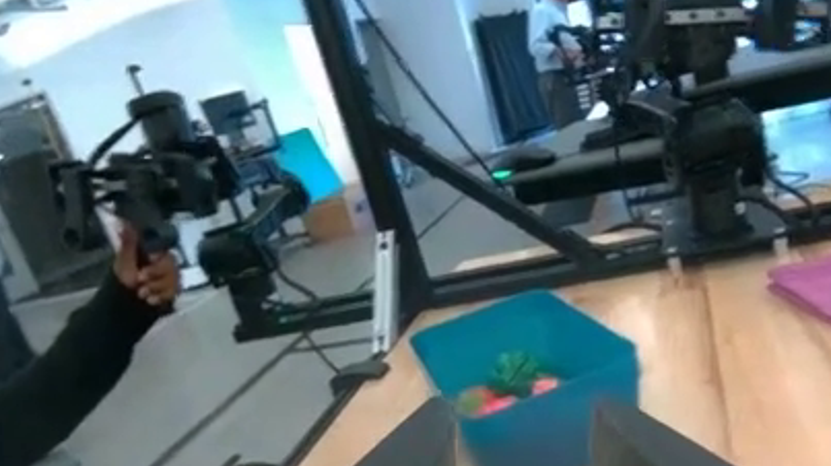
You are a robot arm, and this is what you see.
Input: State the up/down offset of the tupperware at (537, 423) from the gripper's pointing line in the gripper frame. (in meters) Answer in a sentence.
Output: The gripper's vertical error to the tupperware at (537, 423), expressed in its own frame, is 0.158 meters down.
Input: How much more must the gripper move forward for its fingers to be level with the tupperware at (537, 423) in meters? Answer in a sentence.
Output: The forward distance from the fingertips along the gripper's pointing direction to the tupperware at (537, 423) is 0.262 meters.
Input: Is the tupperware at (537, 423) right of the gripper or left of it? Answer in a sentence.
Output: Measured against the claw, the tupperware at (537, 423) lies right.
